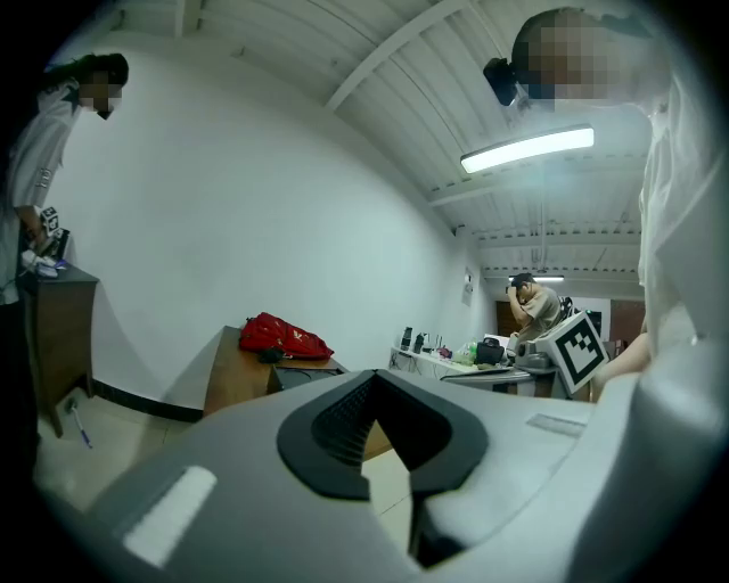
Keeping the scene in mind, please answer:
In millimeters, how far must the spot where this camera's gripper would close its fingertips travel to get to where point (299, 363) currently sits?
746

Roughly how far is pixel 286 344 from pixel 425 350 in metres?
1.566

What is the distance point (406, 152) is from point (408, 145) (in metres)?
0.097

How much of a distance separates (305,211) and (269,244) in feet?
1.188

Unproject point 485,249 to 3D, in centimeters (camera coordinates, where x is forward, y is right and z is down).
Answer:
(299.9, 237.1, -81.7)

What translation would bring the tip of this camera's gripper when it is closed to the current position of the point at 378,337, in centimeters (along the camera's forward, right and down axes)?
(155.9, 10.7, 41.4)

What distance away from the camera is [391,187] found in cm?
171.2

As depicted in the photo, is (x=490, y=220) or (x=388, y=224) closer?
(x=388, y=224)

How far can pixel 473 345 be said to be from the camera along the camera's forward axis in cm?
148.5

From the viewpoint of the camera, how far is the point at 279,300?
1.074 m

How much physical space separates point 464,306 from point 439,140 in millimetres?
2352

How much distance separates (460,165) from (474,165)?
585 millimetres

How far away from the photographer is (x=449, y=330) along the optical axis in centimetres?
237.4

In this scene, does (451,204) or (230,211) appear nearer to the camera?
(230,211)

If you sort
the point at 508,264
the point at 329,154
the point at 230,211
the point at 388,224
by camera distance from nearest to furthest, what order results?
the point at 230,211, the point at 329,154, the point at 388,224, the point at 508,264

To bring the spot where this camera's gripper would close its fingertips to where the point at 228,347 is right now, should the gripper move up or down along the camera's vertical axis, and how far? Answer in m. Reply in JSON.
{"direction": "down", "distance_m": 0.192}

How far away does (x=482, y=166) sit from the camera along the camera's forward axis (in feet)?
3.856

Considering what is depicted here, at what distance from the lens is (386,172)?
166.5 centimetres

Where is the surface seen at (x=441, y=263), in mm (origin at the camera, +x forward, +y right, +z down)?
(2448, 1113, -408)

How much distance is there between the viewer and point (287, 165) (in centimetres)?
102.3

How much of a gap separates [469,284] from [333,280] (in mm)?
2489

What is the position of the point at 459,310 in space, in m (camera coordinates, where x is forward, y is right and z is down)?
(2.469, 1.430, 0.304)

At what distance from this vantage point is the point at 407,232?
189.8cm

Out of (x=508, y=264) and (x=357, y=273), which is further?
(x=508, y=264)

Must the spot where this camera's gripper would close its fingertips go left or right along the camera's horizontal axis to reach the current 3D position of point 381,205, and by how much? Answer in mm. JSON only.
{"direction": "right", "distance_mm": 131}

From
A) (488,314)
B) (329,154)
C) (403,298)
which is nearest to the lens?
(329,154)

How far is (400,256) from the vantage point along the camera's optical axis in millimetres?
1826
